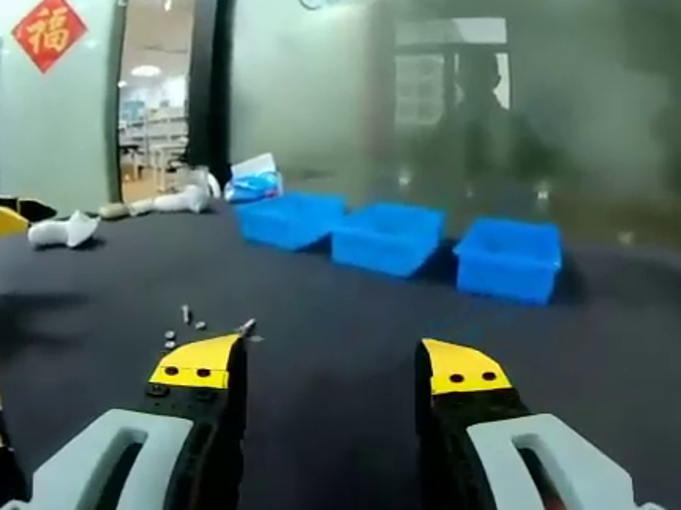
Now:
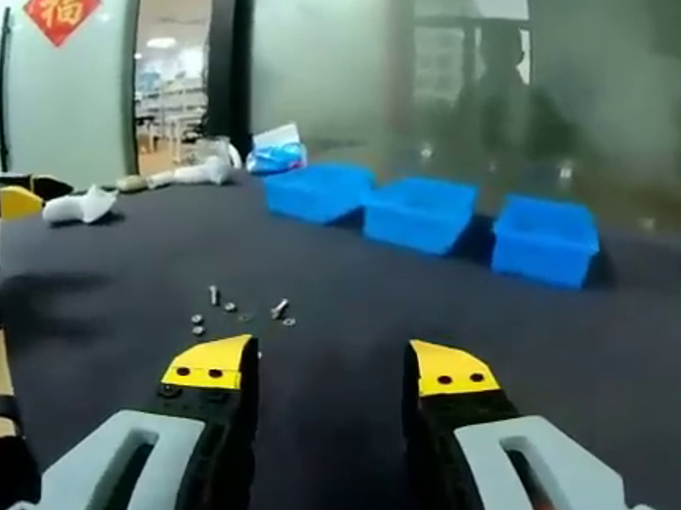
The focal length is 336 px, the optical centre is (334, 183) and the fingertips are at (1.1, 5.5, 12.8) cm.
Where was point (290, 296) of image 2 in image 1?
[259, 315]
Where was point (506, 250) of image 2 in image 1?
[473, 271]
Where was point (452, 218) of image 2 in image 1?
[419, 242]
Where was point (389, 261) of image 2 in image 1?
[357, 284]
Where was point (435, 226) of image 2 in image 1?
[402, 250]
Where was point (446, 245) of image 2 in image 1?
[412, 268]
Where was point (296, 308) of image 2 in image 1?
[264, 327]
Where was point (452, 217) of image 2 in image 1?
[419, 241]
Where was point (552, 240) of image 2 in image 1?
[518, 260]
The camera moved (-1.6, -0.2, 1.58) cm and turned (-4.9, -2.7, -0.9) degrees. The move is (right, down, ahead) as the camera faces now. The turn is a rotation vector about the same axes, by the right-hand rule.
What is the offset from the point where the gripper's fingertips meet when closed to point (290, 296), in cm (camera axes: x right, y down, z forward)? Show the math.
Same point in image 1: (259, 315)
Lens distortion: too large to triangulate
Depth by eye ≈ 28.7 cm
Right of the camera ≈ -3.9 cm
Down from the camera ≈ 10.1 cm
Offset = (right, down, depth) − fingertips = (-3.9, 10.1, 28.7) − (1.1, 5.5, 12.8) = (-5.0, 4.6, 15.9) cm
Between the fingers? no
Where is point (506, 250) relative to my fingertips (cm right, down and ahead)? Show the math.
Same point in image 1: (473, 271)
Lens distortion: too large to triangulate
Depth by eye ≈ 31.6 cm
Right of the camera ≈ 18.1 cm
Down from the camera ≈ 7.0 cm
Offset = (right, down, depth) − fingertips = (18.1, 7.0, 31.6) − (1.1, 5.5, 12.8) = (17.0, 1.5, 18.8) cm
Between the fingers? no
